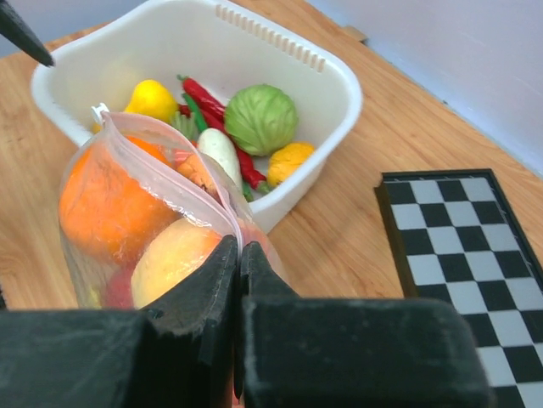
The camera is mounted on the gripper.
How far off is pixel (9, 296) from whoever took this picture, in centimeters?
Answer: 41.5 cm
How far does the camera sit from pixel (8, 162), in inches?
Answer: 20.3 in
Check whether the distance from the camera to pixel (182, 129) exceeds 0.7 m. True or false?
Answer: false
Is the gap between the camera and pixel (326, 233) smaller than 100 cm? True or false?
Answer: true
